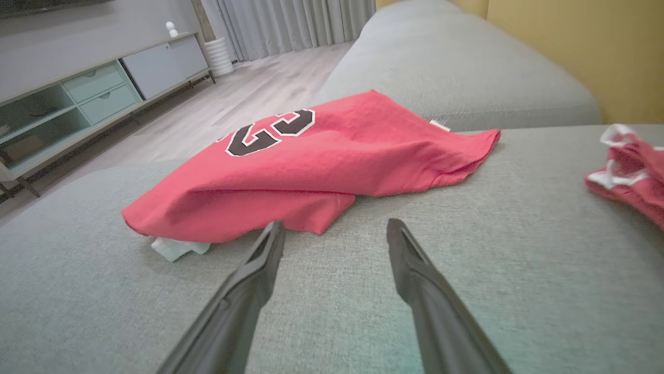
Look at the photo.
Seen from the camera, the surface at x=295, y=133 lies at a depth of 23.9 centimeters.
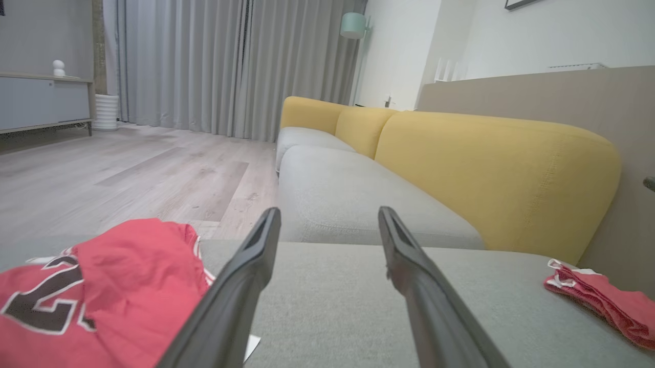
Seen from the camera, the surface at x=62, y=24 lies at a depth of 204.1 centimeters.
